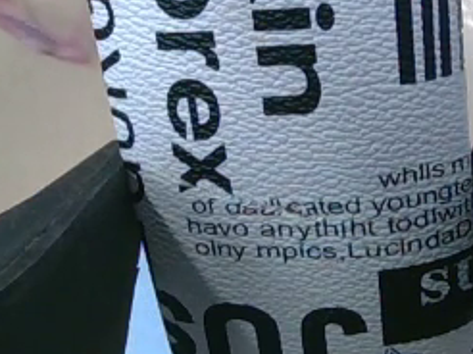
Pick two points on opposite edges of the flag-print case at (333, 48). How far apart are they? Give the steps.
Physical span ≈ 5.9 cm
Edges: (100, 76), (463, 33)
Span in pixels = √((463 - 100)² + (76 - 33)²) = 366 px
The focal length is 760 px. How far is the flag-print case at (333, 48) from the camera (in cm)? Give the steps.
Distance from the camera = focal length × physical span / span in pixels = 760 × 5.9 / 366 = 12.3 cm
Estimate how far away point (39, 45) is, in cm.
48.1
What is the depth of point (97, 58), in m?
0.463
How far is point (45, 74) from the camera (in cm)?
47.4
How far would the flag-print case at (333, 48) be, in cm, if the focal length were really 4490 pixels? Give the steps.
Distance from the camera = focal length × physical span / span in pixels = 4490 × 5.9 / 366 = 72.4 cm
